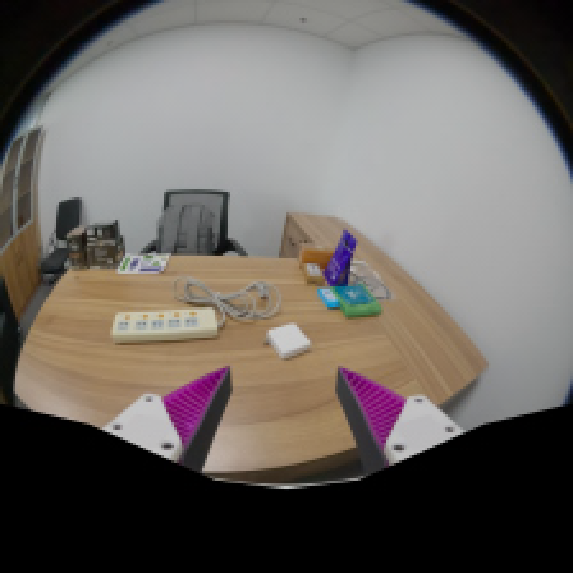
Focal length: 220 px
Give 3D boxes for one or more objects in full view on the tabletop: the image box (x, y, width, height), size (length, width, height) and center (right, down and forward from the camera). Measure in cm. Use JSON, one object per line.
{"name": "white power strip", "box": [110, 307, 107, 36], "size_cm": [26.5, 7.9, 3.5], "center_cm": [-29.1, 9.6, 45.7]}

